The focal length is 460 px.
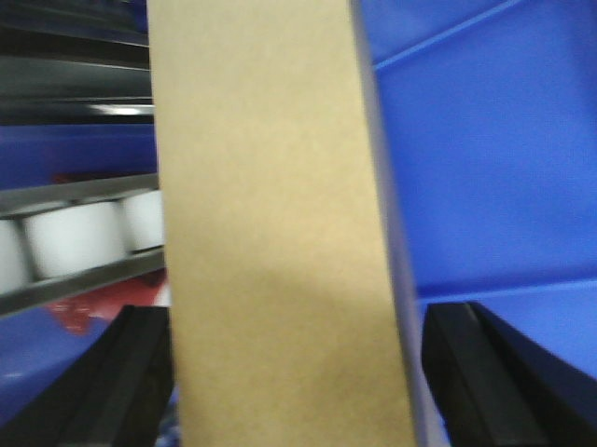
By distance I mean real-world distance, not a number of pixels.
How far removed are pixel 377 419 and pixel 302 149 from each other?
0.194 ft

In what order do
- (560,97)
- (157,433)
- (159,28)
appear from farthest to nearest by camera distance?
(560,97) → (159,28) → (157,433)

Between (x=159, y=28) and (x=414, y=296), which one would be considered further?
(x=414, y=296)

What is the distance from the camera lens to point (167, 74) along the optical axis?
0.121 metres

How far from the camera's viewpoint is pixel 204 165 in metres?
0.114

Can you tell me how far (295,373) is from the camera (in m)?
0.100

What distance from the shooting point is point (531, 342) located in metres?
0.088

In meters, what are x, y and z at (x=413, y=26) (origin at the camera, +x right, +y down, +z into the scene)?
(0.059, -0.094, 0.241)

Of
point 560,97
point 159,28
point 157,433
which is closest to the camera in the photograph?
point 157,433

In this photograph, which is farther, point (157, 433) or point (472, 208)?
point (472, 208)

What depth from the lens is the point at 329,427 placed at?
3.81 inches

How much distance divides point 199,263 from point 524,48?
187mm

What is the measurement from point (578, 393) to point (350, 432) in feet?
0.147

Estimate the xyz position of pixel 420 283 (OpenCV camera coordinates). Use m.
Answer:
(0.068, 0.042, 0.260)

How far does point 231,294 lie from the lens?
0.354ft

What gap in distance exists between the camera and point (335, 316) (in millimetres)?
100

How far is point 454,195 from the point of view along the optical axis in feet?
0.800

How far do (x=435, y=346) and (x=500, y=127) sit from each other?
162 mm

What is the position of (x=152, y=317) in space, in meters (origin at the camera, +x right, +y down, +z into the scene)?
(-0.034, 0.025, 0.106)

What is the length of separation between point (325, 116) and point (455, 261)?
170 millimetres

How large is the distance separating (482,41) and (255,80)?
16.1 centimetres

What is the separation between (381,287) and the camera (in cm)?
9.7

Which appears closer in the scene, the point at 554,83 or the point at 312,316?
the point at 312,316
